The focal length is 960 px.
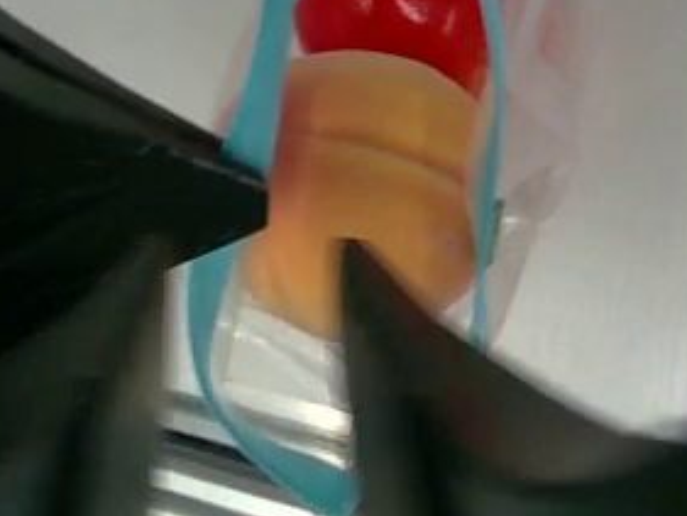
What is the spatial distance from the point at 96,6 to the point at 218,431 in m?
0.19

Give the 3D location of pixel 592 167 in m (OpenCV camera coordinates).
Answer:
(0.084, -0.031, 0.333)

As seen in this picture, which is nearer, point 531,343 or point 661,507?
point 661,507

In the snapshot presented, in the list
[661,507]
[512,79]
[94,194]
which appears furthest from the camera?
[512,79]

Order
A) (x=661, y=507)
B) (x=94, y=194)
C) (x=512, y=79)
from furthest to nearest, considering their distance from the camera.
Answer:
(x=512, y=79) > (x=94, y=194) > (x=661, y=507)

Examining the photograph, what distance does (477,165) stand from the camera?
9.72 inches

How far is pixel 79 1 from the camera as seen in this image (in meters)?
0.39

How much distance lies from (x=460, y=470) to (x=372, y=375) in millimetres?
32

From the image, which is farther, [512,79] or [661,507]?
[512,79]

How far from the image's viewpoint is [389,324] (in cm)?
10.8

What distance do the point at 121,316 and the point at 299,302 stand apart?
0.13m

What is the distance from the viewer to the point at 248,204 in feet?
0.66

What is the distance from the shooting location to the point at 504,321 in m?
0.35

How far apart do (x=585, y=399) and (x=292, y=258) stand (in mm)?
158

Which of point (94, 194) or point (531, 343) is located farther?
point (531, 343)

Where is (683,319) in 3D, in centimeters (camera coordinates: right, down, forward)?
(11.2, 1.9, 33.2)

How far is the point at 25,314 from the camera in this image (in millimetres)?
181

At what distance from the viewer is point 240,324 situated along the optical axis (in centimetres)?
39.3

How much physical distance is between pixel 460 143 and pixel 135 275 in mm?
133

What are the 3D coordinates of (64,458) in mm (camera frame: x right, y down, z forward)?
(-21, 15, 71)

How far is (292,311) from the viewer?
0.796 ft

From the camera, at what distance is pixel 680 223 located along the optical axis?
326mm

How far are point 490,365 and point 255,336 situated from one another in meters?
0.30
